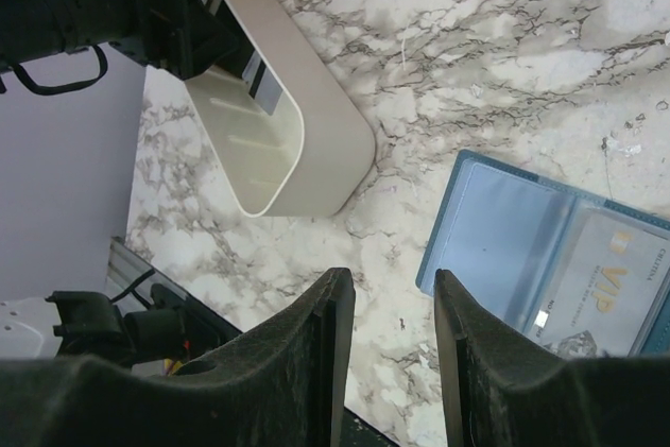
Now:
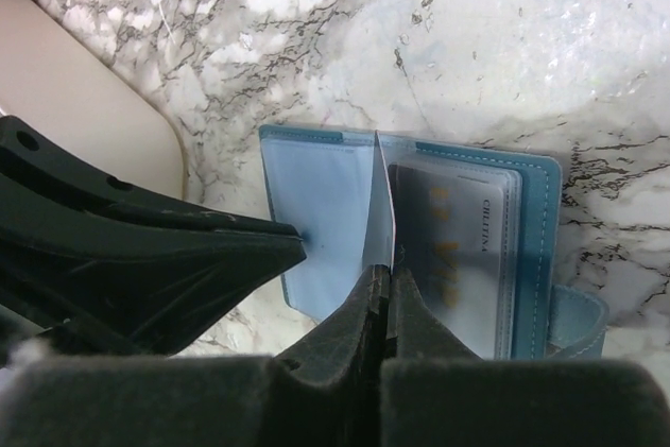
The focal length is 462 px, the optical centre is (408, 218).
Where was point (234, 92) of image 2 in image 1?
[446, 120]
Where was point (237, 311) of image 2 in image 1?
[362, 278]
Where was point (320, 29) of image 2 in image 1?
[547, 105]
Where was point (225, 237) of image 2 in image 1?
moved
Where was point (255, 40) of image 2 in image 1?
[485, 93]
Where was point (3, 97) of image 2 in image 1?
[280, 65]
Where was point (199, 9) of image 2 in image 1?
[441, 56]
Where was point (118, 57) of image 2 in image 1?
[338, 60]
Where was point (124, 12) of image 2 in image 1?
[364, 33]
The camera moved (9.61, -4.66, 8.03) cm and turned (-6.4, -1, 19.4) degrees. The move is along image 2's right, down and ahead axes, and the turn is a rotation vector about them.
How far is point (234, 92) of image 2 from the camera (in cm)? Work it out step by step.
Same point in image 1: (446, 120)
Lens distortion: small
Corrected for the turn = (446, 120) rotated by (6.4, 1, -19.4) degrees = (411, 57)
Disparity in x = 411 − 234 = 177 px
Pixels from centre = 411 − 408 = 3 px
Depth = (focal length × move right − pixels from centre × move ahead) / disparity = (462 × 9.61 − 3 × 8.03) / 177 = (4439.82 − 24.09) / 177 = 4415.73 / 177 = 24.9 cm
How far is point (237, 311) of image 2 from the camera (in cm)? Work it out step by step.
Same point in image 1: (362, 278)
Lens distortion: small
Corrected for the turn = (362, 278) rotated by (6.4, 1, -19.4) degrees = (384, 237)
Disparity in x = 384 − 237 = 147 px
Pixels from centre = 384 − 408 = -24 px
Depth = (focal length × move right − pixels from centre × move ahead) / disparity = (462 × 9.61 − (-24) × 8.03) / 147 = (4439.82 − (-192.72)) / 147 = 4632.54 / 147 = 31.5 cm
